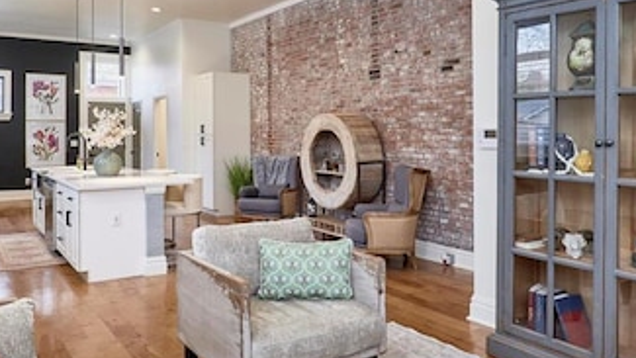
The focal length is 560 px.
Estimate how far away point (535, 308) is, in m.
3.098
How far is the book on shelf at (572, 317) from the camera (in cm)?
294.5
